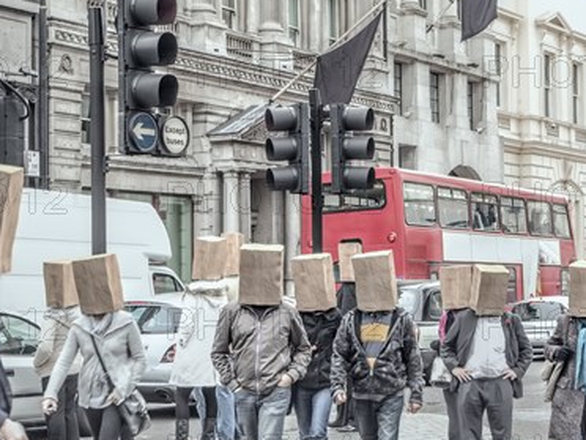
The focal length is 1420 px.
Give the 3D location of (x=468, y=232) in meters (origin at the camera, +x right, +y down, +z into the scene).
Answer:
(3.56, 0.26, 28.79)

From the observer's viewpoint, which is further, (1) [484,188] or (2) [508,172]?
(2) [508,172]

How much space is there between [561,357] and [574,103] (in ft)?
151

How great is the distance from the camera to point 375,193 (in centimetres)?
2661

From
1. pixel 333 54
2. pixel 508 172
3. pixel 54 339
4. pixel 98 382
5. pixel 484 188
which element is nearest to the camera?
pixel 98 382

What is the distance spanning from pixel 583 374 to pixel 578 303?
54cm

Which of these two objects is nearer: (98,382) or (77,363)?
(98,382)

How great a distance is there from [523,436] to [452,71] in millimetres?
31049

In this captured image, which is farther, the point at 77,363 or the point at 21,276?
the point at 21,276

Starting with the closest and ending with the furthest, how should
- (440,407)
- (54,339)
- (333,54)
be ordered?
1. (54,339)
2. (440,407)
3. (333,54)

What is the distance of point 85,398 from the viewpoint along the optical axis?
9.58 m

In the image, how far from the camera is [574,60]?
5417cm

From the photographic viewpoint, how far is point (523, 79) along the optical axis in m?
51.6

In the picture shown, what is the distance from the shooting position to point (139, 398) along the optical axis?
9.82 metres

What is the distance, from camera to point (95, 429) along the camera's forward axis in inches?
380

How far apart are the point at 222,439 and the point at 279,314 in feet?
15.7

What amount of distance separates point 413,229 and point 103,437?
17615mm

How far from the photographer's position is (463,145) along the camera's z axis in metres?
45.8

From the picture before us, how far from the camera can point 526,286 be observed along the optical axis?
102 ft

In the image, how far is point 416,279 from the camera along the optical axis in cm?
2549

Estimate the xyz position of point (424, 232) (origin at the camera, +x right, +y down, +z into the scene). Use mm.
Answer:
(2499, 239, 26986)

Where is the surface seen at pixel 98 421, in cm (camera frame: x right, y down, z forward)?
(-131, 136, 959)

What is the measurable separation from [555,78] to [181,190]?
83.5ft
